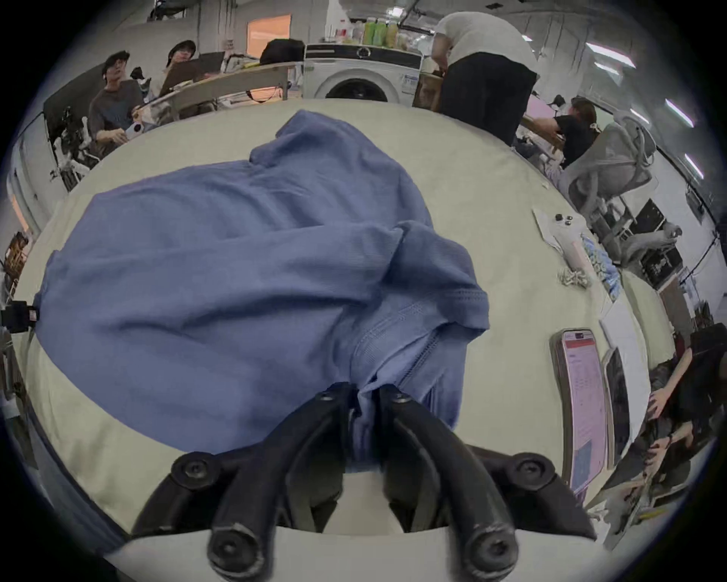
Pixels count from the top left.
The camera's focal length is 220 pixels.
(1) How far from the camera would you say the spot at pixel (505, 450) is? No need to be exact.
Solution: 10 cm.
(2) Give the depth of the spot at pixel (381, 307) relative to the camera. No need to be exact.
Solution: 13 cm.
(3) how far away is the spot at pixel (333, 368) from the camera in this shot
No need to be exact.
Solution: 11 cm.
